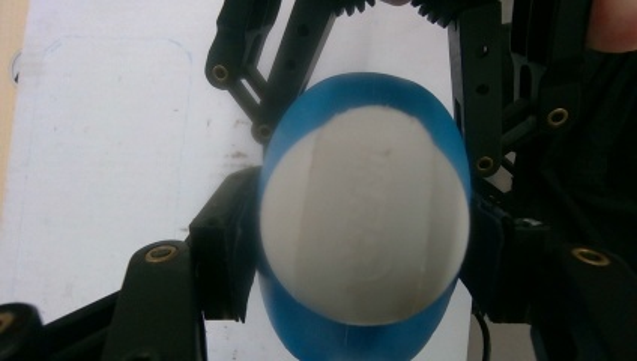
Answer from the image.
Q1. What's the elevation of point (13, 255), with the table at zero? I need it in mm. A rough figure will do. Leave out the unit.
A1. 0

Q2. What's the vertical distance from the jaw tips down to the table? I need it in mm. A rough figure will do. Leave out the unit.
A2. 207

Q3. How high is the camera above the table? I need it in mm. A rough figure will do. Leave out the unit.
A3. 321

